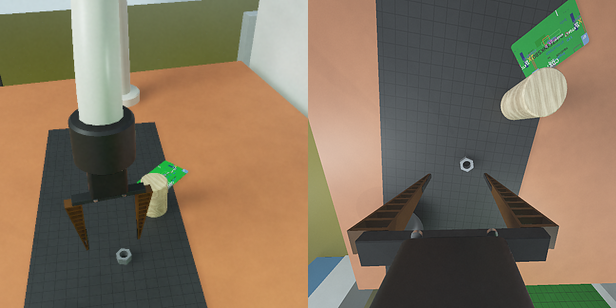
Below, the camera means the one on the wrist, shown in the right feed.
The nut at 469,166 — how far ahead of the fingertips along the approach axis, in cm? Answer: 3.6cm.
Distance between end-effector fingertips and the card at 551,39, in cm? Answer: 20.7cm.
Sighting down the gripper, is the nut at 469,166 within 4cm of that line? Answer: Yes.
